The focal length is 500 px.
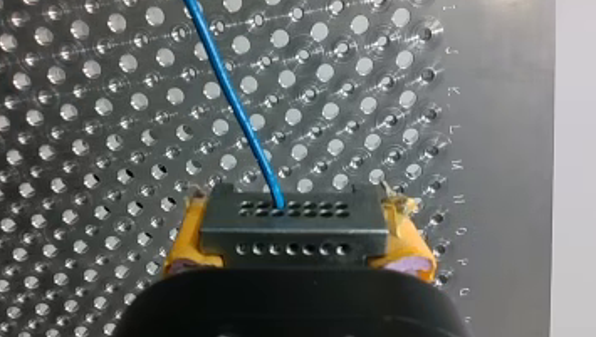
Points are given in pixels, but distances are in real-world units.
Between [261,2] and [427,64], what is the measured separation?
89 millimetres

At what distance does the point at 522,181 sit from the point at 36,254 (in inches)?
11.34

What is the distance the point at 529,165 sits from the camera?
272 millimetres

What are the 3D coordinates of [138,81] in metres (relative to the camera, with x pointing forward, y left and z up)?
(0.267, 0.084, 0.046)

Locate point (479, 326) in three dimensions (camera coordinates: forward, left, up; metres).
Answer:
(0.307, -0.111, -0.097)

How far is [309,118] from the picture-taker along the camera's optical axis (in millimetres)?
269

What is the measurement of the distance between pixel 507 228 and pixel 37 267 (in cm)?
28.3

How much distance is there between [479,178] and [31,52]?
0.813ft

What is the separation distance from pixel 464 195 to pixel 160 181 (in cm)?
17.1

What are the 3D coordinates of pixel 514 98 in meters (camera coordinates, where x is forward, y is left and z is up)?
(0.260, -0.110, 0.036)

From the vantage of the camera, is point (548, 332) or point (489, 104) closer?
point (489, 104)

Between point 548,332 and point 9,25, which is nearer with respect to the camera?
point 9,25

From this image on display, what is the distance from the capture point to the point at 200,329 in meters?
0.074

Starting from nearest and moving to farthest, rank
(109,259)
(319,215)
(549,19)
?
(319,215) < (549,19) < (109,259)

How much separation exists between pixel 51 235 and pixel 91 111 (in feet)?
0.279

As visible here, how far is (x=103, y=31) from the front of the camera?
0.259m

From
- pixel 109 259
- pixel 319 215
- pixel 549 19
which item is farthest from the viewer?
pixel 109 259

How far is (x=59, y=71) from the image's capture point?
27.0cm

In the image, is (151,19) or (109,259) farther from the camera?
(109,259)

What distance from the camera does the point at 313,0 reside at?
24.9 centimetres

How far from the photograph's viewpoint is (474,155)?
27.1cm

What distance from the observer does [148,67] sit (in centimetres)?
26.5

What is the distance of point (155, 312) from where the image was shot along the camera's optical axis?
0.255 ft
